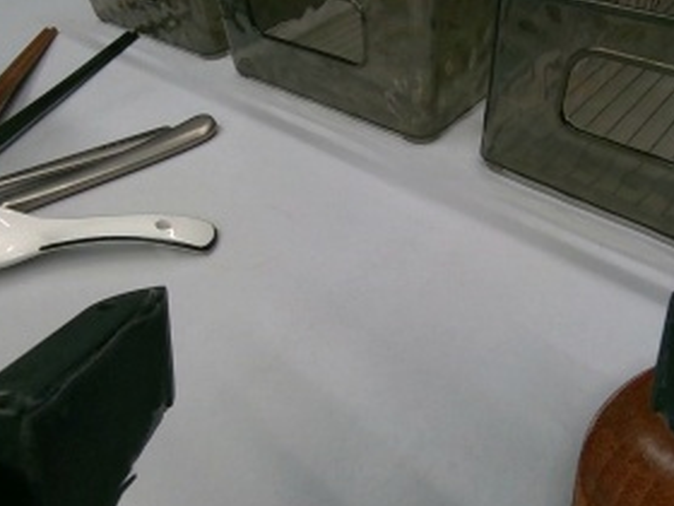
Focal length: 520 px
- Let me know the depth of the point at (648, 379). A rough figure will do. Answer in a sentence.
- Its depth is about 5 inches.
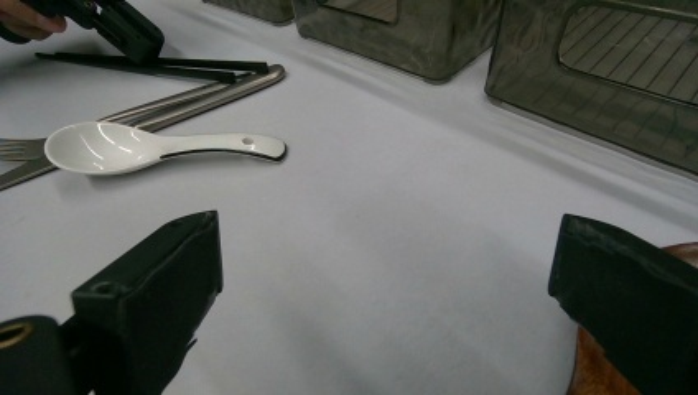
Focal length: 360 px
- Let me know the depth of the point at (61, 48). A rough figure will do. Answer in a sentence.
- Its depth is about 14 inches.
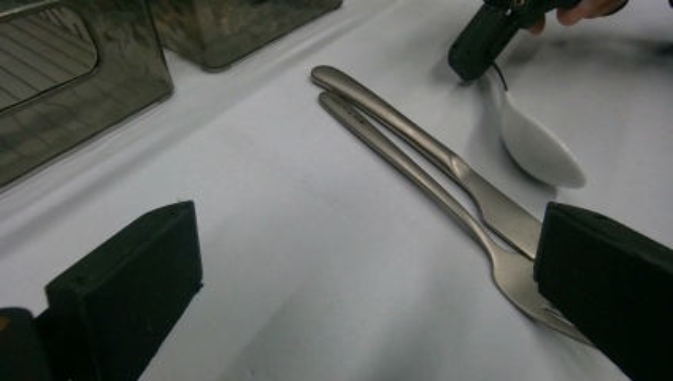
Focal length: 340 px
- Let me know the depth of the point at (226, 237). A rough figure will do. Answer in a sentence.
- Its depth is about 6 inches.
